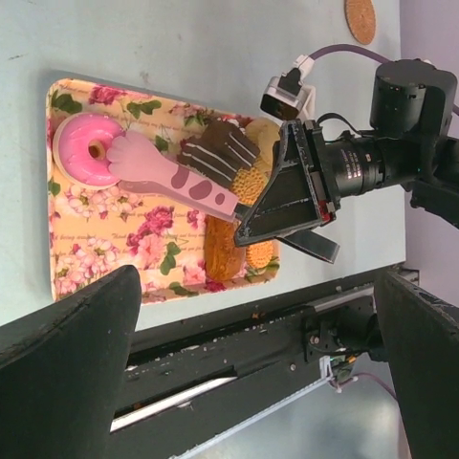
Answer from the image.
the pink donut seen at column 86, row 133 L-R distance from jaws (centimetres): left by 14.8
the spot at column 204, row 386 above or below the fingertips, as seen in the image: below
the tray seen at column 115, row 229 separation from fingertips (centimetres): 29.3
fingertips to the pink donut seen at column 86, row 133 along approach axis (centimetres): 21.2
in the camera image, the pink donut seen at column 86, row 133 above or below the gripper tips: above
